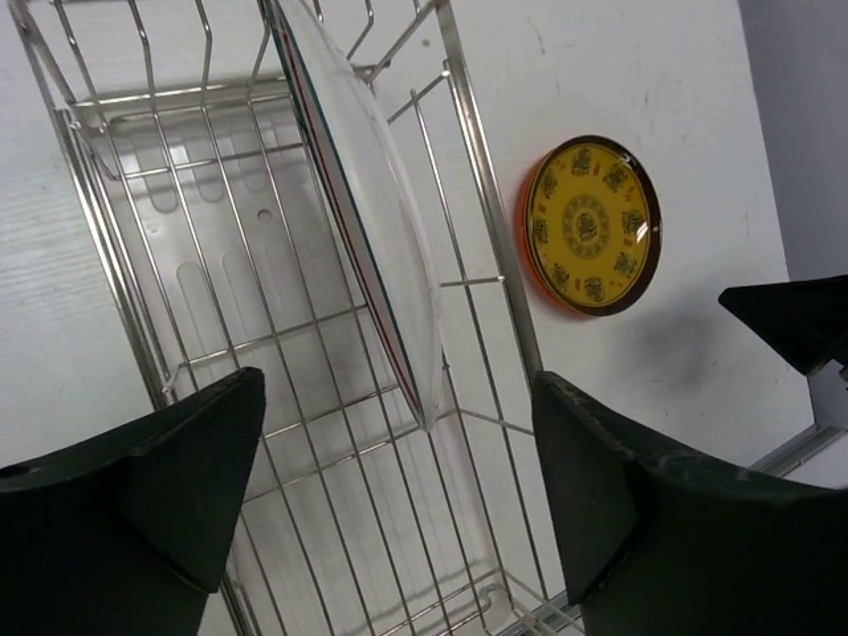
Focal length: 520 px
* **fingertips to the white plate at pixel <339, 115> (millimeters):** 75
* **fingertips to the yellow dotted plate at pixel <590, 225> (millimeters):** 351
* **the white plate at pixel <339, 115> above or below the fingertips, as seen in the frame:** above
